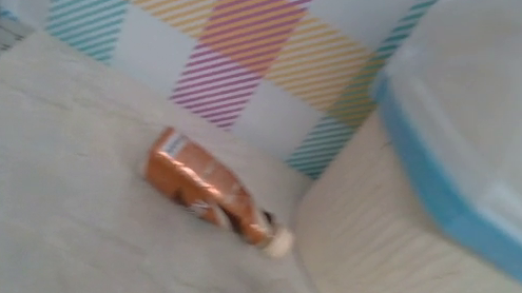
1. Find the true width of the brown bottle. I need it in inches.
2.0 inches
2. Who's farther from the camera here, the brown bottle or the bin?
the brown bottle
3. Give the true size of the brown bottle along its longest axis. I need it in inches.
6.4 inches
